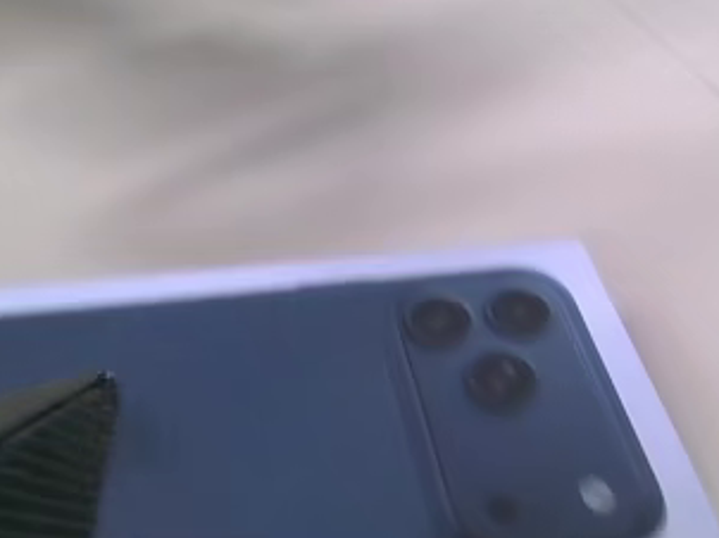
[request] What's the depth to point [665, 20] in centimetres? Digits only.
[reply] 37.4
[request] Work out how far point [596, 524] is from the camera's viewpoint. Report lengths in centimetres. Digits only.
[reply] 18.4
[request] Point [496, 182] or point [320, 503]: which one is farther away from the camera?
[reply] point [496, 182]
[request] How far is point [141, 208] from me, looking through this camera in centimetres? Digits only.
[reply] 28.2
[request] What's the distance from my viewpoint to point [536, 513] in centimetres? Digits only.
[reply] 18.5
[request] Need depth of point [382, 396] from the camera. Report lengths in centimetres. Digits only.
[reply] 20.6
